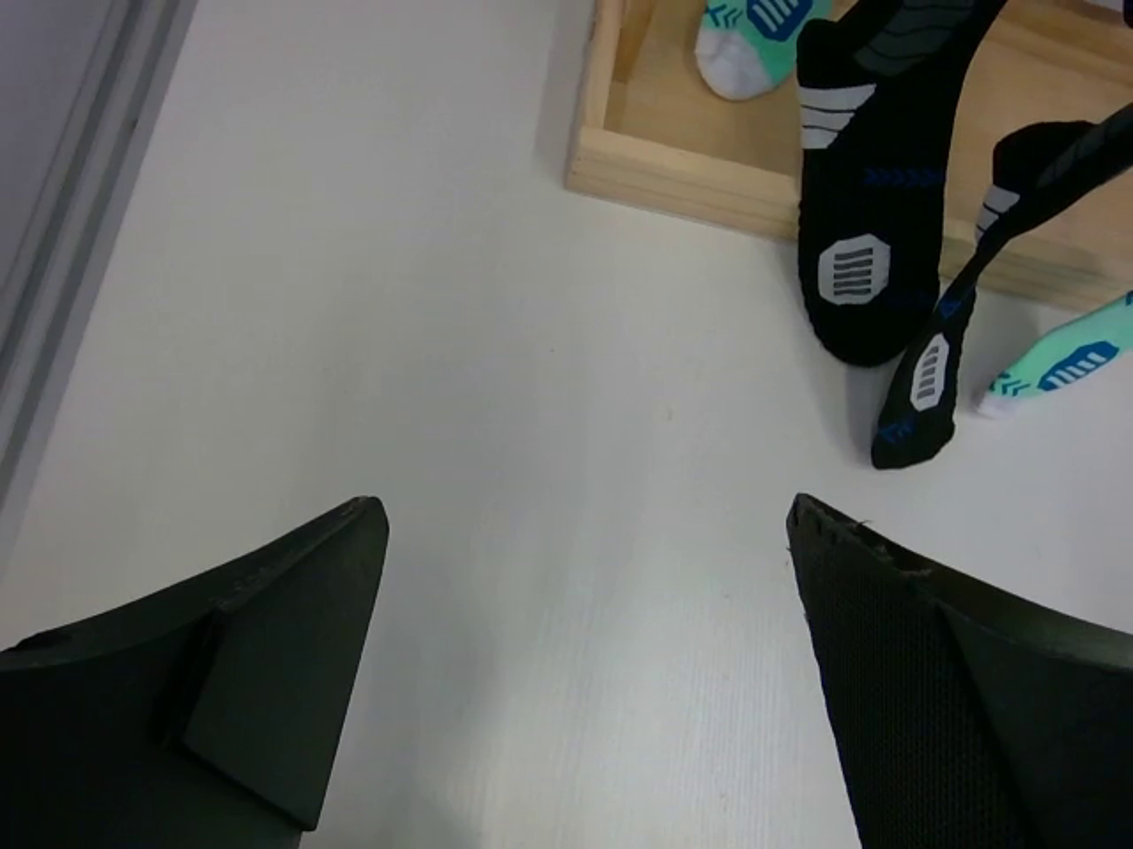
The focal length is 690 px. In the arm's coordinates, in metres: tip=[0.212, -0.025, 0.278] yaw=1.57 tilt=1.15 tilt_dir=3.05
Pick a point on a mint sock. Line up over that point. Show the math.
Mint sock: at (746, 43)
Going straight down, the gripper lands at: (496, 577)
Gap right in the picture ~ 0.156 m
Gap up in the picture ~ 0.362 m
Picture right, in the arm's axes = (cos(yaw), sin(yaw)) = (cos(1.57), sin(1.57)) = (0.001, 1.000)
Picture up, in the arm's axes = (-sin(yaw), cos(yaw)) = (-1.000, 0.001)
Move = gap right * picture right + gap up * picture up = 0.156 * (0.001, 1.000) + 0.362 * (-1.000, 0.001) = (-0.362, 0.156) m
Target = tip + move = (0.212, -0.025) + (-0.362, 0.156) = (-0.150, 0.131) m
Length of the move = sqrt((-0.362)**2 + 0.156**2) = 0.394 m
Lined up to begin with (within 0.02 m)? 0.394 >= 0.02, so no
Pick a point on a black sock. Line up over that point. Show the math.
Black sock: at (882, 71)
Going straight down, the gripper lands at: (496, 577)
Gap right in the picture ~ 0.180 m
Gap up in the picture ~ 0.251 m
Picture right, in the arm's axes = (cos(yaw), sin(yaw)) = (cos(1.57), sin(1.57)) = (0.001, 1.000)
Picture up, in the arm's axes = (-sin(yaw), cos(yaw)) = (-1.000, 0.001)
Move = gap right * picture right + gap up * picture up = 0.180 * (0.001, 1.000) + 0.251 * (-1.000, 0.001) = (-0.251, 0.180) m
Target = tip + move = (0.212, -0.025) + (-0.251, 0.180) = (-0.039, 0.155) m
Length of the move = sqrt((-0.251)**2 + 0.180**2) = 0.309 m
Lined up to begin with (within 0.02 m)? 0.309 >= 0.02, so no
